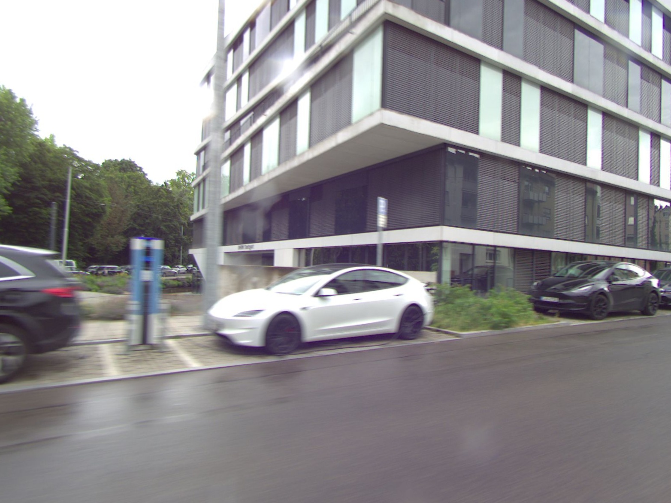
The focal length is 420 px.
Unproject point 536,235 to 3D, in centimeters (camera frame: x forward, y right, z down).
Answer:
(1915, 887, -68)

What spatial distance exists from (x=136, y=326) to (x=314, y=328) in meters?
2.89

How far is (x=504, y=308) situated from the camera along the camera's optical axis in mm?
10160

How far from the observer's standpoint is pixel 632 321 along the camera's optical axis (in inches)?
439

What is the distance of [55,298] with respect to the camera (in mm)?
5211

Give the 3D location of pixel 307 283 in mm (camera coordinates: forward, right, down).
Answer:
(7221, -492, 527)

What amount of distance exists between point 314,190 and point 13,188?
42.3 metres

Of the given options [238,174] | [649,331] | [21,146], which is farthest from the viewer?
[21,146]

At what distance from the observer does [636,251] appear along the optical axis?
24.4 m

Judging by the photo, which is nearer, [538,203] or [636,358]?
[636,358]

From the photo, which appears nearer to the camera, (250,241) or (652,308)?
(652,308)

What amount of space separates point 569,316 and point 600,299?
1327 millimetres

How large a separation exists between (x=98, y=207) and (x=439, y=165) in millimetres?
48136

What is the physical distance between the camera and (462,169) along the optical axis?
16.9 metres

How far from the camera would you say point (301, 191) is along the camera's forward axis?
25543mm

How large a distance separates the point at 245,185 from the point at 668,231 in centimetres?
2680

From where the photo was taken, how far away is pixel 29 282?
518cm

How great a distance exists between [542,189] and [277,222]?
51.8ft

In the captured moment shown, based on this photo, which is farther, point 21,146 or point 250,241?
point 21,146

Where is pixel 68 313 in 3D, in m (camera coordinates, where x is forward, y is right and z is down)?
(5.20, -3.40, 0.76)

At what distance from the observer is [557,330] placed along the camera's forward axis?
939 cm

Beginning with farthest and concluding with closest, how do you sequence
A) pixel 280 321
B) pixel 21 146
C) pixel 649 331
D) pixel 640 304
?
pixel 21 146 > pixel 640 304 > pixel 649 331 > pixel 280 321

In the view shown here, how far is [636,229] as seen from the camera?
25.1 m
